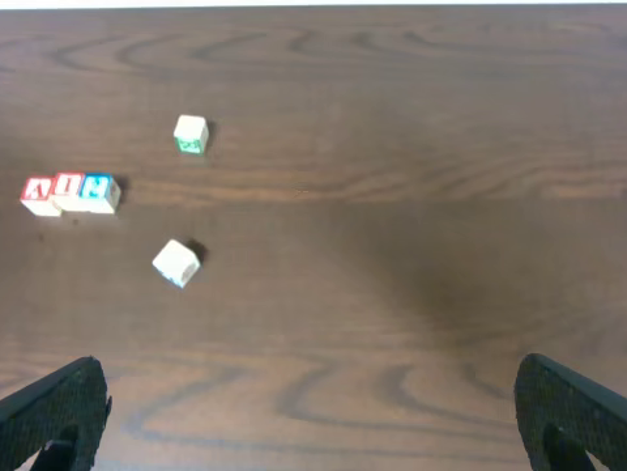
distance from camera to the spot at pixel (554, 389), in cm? It's about 7.8 cm away.
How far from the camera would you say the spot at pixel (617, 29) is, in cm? I'd estimate 62.4 cm.
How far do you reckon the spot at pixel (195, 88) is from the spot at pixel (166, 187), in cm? My estimate is 15.5 cm.
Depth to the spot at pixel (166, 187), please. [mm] It's roughly 481 mm from the lens.
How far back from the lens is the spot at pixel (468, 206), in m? It's 0.482 m away.
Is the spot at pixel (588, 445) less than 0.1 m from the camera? yep
